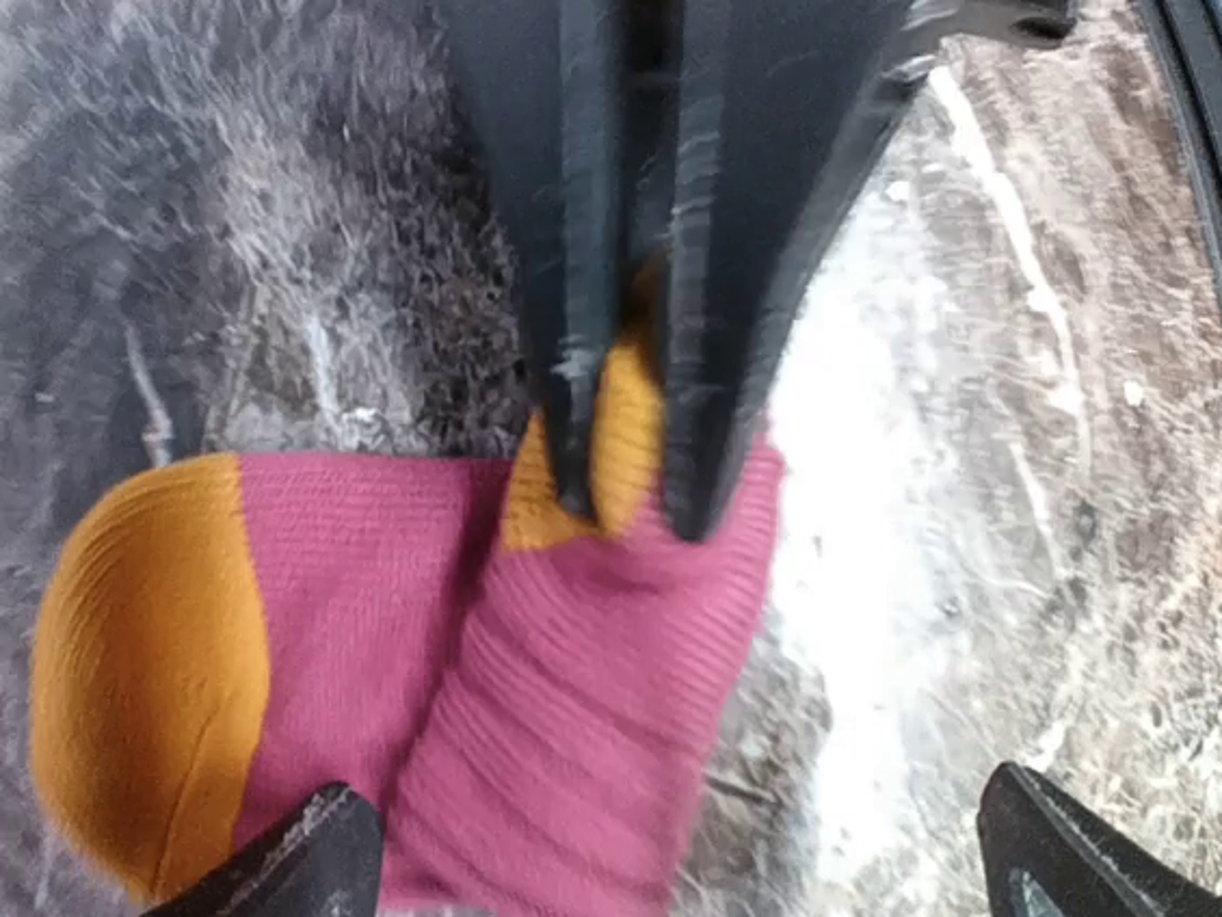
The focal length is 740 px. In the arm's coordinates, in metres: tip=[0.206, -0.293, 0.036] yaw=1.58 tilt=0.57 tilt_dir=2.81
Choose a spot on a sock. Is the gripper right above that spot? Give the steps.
Sock: at (273, 626)
Where the gripper would land: (683, 829)
Offset right in the picture ≈ -0.060 m
Offset up in the picture ≈ 0.028 m
Picture right, in the arm's axes = (cos(yaw), sin(yaw)) = (cos(1.58), sin(1.58)) = (-0.009, 1.000)
Picture up, in the arm's axes = (-sin(yaw), cos(yaw)) = (-1.000, -0.009)
Move = offset right × picture right + offset up × picture up = -0.060 × (-0.009, 1.000) + 0.028 × (-1.000, -0.009) = (-0.027, -0.060) m
Goal = tip + move = (0.206, -0.293) + (-0.027, -0.060) = (0.179, -0.353) m
Length of the move = √((-0.027)² + (-0.060)²) = 0.066 m
Lined up (within 0.02 m)? 0.066 ≥ 0.02, so no
